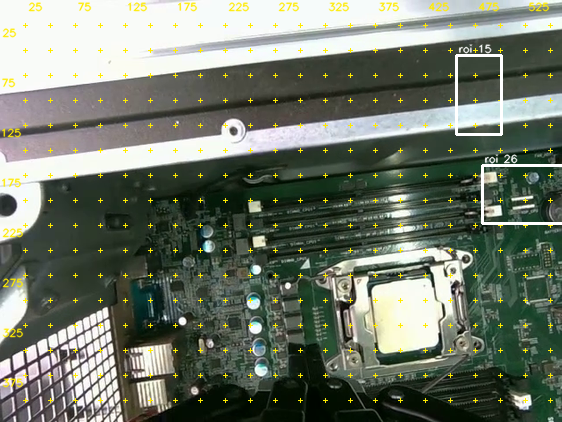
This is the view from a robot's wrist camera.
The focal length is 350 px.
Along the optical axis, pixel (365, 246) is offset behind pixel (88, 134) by 0.149m.
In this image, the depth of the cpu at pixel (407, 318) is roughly 0.213m.
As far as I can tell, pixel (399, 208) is 0.222m from the camera.
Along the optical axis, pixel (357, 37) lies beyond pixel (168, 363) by 0.061m.
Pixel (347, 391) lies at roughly 0.104m from the camera.
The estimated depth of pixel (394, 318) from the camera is 0.213m.
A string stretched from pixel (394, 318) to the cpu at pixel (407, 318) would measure 0.008m.
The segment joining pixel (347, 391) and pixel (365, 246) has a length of 0.125m.
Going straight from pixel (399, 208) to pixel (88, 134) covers 0.190m.
